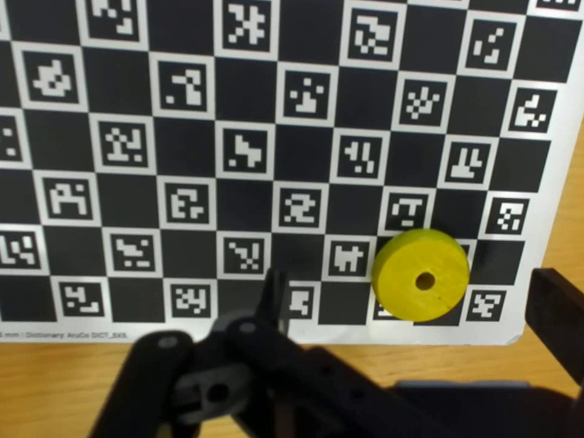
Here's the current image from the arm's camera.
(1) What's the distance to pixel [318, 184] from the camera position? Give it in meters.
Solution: 0.160 m
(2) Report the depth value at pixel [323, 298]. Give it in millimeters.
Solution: 178 mm
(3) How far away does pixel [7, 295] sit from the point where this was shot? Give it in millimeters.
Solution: 174 mm
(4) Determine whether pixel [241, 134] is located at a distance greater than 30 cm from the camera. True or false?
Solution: false
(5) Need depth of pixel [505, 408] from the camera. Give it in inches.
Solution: 3.4 in
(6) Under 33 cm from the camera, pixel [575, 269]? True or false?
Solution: true
